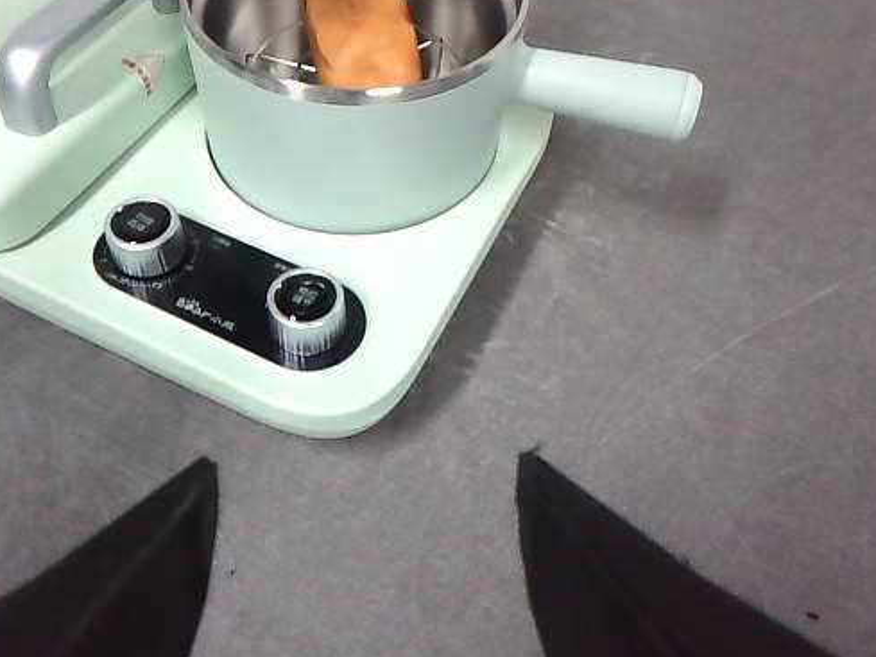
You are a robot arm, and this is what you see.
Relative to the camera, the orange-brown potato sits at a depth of 35.8 centimetres.
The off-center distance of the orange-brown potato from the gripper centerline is 0.3 centimetres left.
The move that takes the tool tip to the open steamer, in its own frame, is 0.6 centimetres left, 1.2 centimetres up and 23.1 centimetres forward.
